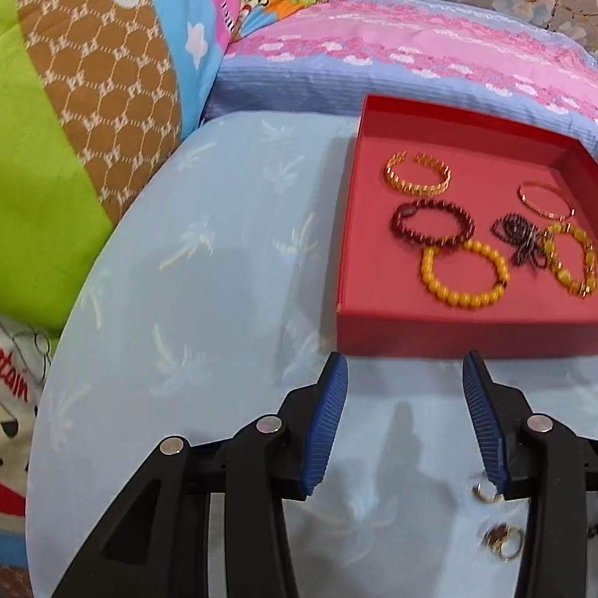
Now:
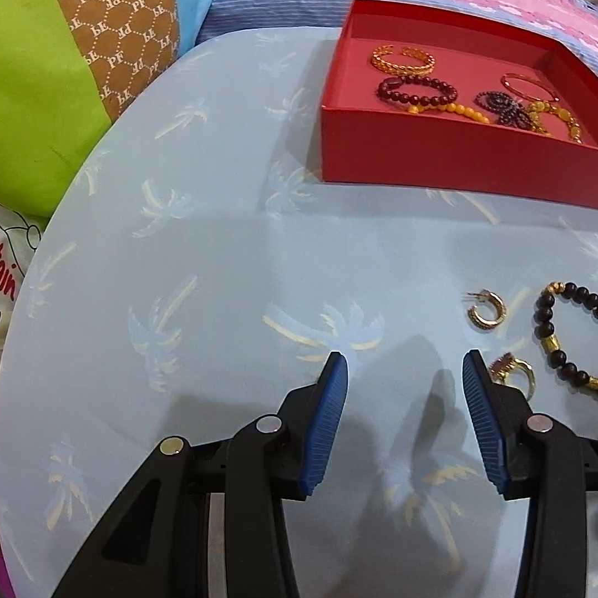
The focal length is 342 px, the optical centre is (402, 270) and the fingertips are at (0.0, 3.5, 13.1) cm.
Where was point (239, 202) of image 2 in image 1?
[255, 372]
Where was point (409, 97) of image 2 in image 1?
[424, 239]
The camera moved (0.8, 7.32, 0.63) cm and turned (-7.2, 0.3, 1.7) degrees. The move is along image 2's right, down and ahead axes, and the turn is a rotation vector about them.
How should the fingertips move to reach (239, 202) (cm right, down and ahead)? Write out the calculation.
Same point in image 1: (255, 372)
Lens distortion: too large to triangulate
Depth ≈ 16.6 cm
Right of the camera ≈ -8.8 cm
Down from the camera ≈ -3.6 cm
Offset = (right, down, depth) − fingertips = (-8.8, -3.6, 16.6) − (0.0, 3.5, 13.1) = (-8.8, -7.1, 3.5) cm
Between the fingers? no
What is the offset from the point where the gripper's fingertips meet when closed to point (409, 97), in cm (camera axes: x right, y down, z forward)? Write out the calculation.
Same point in image 1: (424, 239)
Lens distortion: too large to triangulate
Depth ≈ 22.5 cm
Right of the camera ≈ 0.4 cm
Down from the camera ≈ -12.5 cm
Offset = (right, down, depth) − fingertips = (0.4, -12.5, 22.5) − (0.0, 3.5, 13.1) = (0.4, -16.0, 9.4) cm
Between the fingers? no
